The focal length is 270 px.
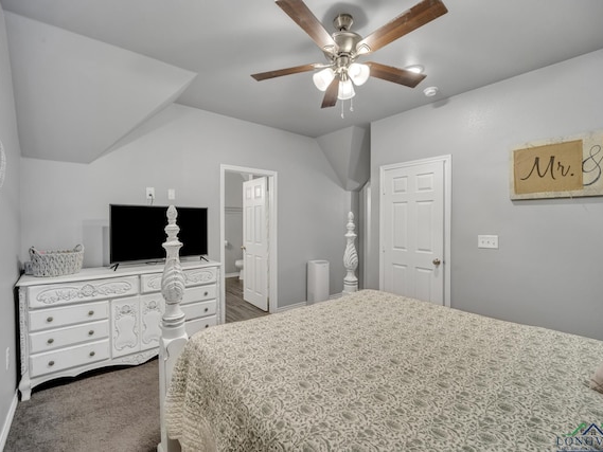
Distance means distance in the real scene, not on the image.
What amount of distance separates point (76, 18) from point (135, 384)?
2.67 metres

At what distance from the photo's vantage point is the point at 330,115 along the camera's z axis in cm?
347

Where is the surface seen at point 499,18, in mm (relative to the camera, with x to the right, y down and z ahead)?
(1280, -1348, 1814)

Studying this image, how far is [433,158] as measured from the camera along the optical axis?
314cm

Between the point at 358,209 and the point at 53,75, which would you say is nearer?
the point at 53,75

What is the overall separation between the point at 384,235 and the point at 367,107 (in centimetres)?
161

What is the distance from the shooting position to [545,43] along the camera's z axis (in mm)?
2116

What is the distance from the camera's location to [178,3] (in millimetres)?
1617

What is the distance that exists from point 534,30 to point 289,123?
2.50 meters

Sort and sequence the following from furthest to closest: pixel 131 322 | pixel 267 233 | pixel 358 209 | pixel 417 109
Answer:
pixel 358 209
pixel 267 233
pixel 417 109
pixel 131 322

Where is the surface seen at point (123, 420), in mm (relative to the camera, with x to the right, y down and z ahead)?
(-1192, 1302, 1764)

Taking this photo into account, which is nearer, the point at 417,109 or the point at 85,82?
the point at 85,82

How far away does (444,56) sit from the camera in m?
2.25

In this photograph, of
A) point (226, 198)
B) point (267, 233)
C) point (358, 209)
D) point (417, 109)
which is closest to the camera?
point (417, 109)

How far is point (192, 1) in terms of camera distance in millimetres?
1604

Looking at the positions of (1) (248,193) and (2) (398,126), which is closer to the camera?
(2) (398,126)

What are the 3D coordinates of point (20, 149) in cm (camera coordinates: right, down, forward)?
(-238, -65, 220)

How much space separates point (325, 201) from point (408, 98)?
194 cm

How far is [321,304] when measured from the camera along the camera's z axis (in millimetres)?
1962

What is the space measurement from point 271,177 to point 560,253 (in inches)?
125

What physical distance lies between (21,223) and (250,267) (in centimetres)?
275

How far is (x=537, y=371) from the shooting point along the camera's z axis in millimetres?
1120

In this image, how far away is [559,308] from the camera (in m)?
2.43
